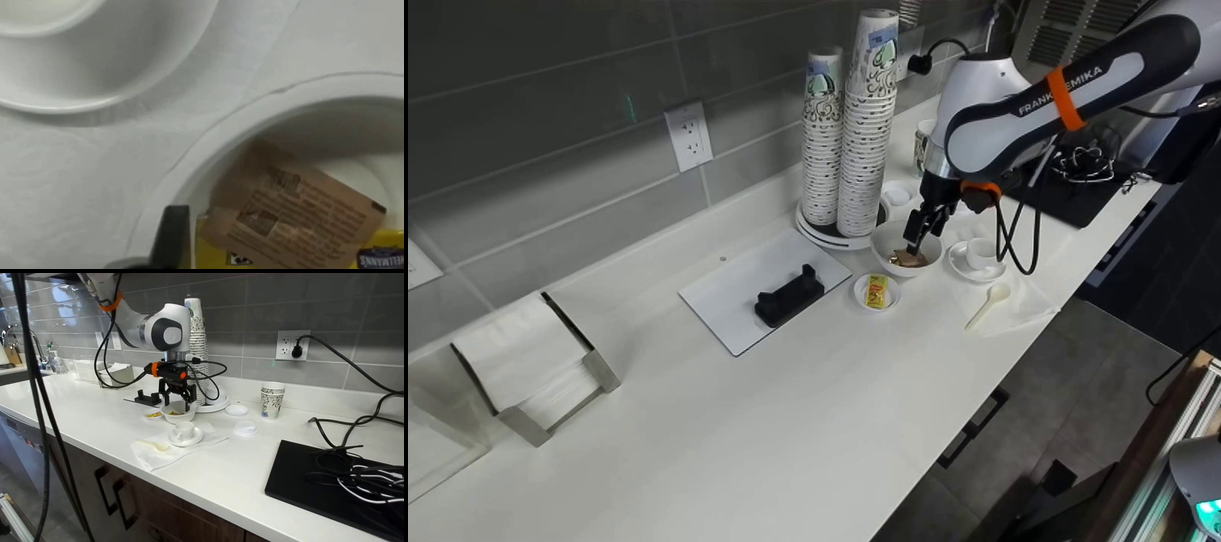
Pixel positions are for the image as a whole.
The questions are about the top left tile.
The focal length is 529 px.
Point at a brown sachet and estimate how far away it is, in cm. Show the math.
Pixel: (303, 218)
Edge pixels: (215, 186), (354, 262)
Span in pixels = sqrt((354 - 215)^2 + (262 - 186)^2) = 158 px
Actual span: about 6.6 cm
Distance from the camera = focal length * actual span / span in pixels = 529 * 6.6 / 158 = 22.1 cm
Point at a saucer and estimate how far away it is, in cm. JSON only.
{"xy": [159, 16], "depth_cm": 19.0}
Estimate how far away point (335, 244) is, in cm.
21.9
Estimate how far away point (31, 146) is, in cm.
20.6
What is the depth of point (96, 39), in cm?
19.1
